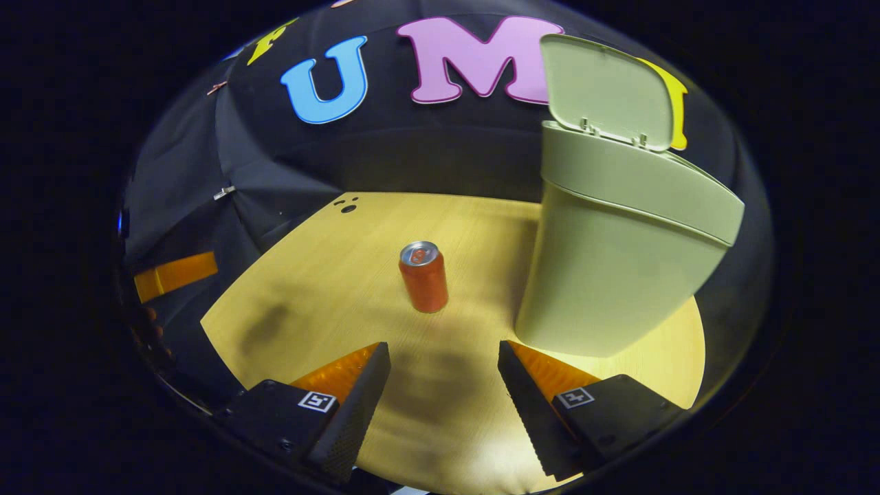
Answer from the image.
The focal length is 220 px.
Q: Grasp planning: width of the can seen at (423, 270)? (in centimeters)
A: It measures about 5.6 centimeters.
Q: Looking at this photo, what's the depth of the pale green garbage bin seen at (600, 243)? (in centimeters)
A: 13.0 centimeters.
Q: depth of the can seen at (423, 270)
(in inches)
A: It's 11.0 inches away.
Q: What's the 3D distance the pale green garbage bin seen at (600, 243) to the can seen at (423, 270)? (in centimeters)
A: About 20.6 centimeters apart.
